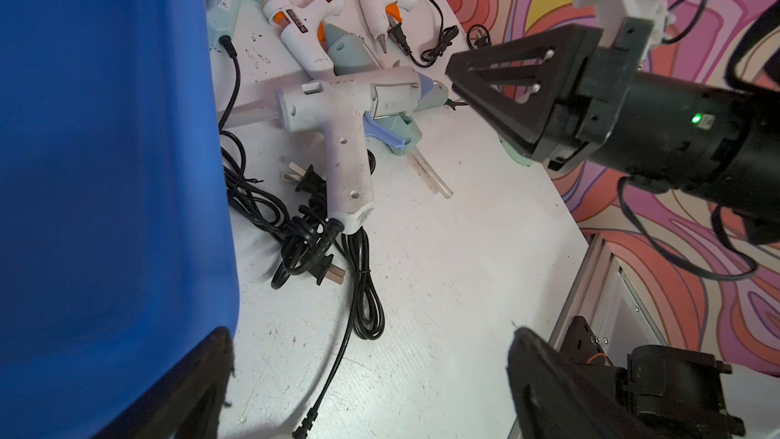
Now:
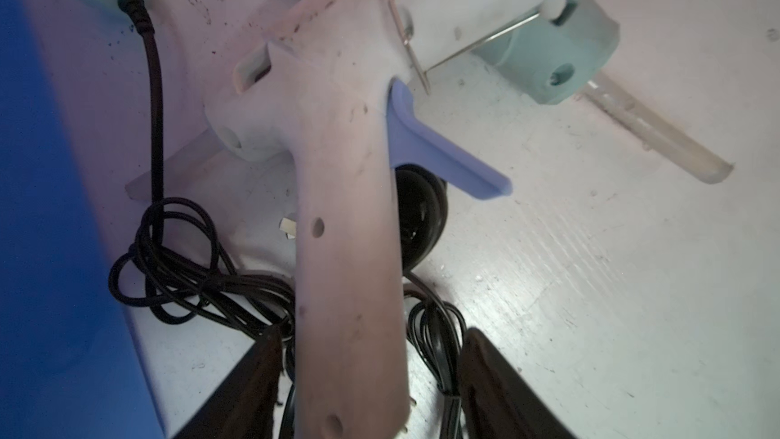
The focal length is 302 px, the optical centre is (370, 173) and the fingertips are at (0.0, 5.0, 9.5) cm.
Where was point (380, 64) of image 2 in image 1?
[364, 103]
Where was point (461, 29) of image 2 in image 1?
[387, 105]
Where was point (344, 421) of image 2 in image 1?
[359, 194]
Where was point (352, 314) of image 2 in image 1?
[360, 164]
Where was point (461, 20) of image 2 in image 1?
[389, 101]
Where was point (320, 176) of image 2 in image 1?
[344, 127]
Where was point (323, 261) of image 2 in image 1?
[346, 150]
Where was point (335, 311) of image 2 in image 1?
[353, 163]
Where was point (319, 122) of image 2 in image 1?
[343, 112]
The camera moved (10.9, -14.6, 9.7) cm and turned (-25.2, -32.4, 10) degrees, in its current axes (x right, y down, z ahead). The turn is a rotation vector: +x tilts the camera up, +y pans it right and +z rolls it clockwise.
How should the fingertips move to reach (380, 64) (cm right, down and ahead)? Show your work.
Match in image 1: (364, 103)
Lens distortion: small
Without the rotation = (364, 103) rotated by (25.2, 32.4, -10) degrees = (546, -116)
Parallax in y = -116 - 64 = -180 px
Pixels from centre = -116 - 173 = -289 px
Depth = (focal length * move down - pixels from centre * move ahead) / parallax = (302 * (-14.6) - (-289) * 9.7) / (-180) = (-4409.2 - (-2803.3)) / (-180) = -1605.9 / (-180) = 8.9 cm
Right of the camera ≈ 0.3 cm
Down from the camera ≈ -3.0 cm
From the fingertips = (right, down, depth) - fingertips = (0.3, -3.0, 8.9) - (0.0, 5.0, 9.5) = (0.3, -8.0, -0.6) cm
Between the fingers? no
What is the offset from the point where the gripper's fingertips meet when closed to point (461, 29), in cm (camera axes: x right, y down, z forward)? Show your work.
Match in image 1: (387, 105)
Lens distortion: small
Without the rotation = (387, 105) rotated by (25.2, 32.4, -10) degrees = (587, -133)
Parallax in y = -133 - 29 = -162 px
Pixels from centre = -133 - 173 = -306 px
Depth = (focal length * move down - pixels from centre * move ahead) / parallax = (302 * (-14.6) - (-306) * 9.7) / (-162) = (-4409.2 - (-2968.2)) / (-162) = -1441 / (-162) = 8.9 cm
Right of the camera ≈ 2.7 cm
Down from the camera ≈ -4.0 cm
From the fingertips = (right, down, depth) - fingertips = (2.7, -4.0, 8.9) - (0.0, 5.0, 9.5) = (2.7, -9.0, -0.6) cm
Between the fingers? no
